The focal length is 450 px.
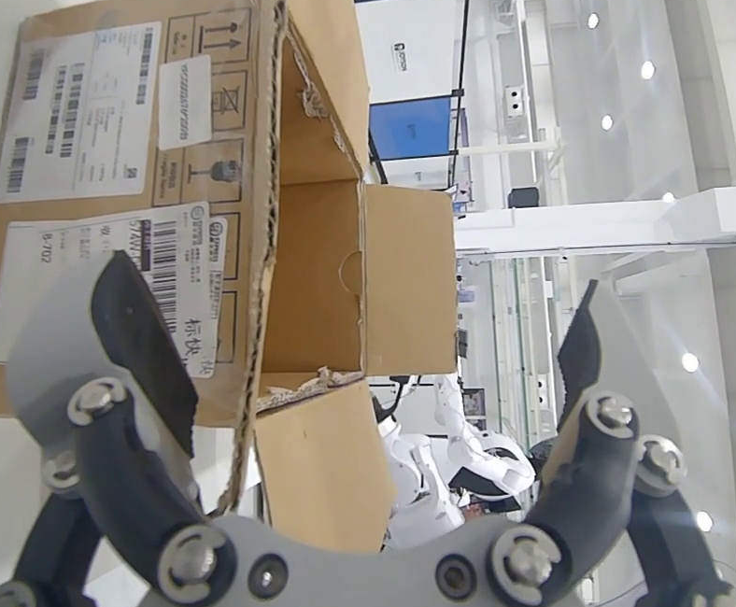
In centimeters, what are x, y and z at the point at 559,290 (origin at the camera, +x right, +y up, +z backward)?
(285.1, 19.2, -663.6)

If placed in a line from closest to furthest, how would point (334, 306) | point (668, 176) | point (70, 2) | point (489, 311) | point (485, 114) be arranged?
1. point (70, 2)
2. point (334, 306)
3. point (668, 176)
4. point (485, 114)
5. point (489, 311)

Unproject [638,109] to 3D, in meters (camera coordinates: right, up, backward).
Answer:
(3.201, 2.286, -5.023)

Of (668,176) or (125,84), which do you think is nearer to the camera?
(125,84)

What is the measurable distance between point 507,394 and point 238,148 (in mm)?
7106

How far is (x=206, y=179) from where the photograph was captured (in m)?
0.21

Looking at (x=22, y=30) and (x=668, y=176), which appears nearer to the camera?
(x=22, y=30)

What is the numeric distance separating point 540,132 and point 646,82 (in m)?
1.46

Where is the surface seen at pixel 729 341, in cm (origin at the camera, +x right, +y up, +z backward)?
(376.1, -40.4, -457.1)

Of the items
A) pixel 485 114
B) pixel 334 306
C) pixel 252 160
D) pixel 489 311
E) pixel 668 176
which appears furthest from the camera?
pixel 489 311

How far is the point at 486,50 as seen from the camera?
5640 mm

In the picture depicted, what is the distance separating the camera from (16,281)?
229mm

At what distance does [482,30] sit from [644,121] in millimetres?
2361

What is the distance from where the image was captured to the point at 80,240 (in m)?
0.22

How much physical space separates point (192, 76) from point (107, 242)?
0.10m

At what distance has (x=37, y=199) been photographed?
0.23 metres

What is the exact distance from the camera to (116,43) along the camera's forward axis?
229mm

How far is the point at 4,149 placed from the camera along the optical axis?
237 millimetres

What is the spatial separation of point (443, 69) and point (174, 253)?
3988mm

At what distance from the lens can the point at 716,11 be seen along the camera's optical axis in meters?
3.99

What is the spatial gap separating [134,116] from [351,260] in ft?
0.95

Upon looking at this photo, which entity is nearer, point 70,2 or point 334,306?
point 70,2

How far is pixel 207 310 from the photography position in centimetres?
20.8
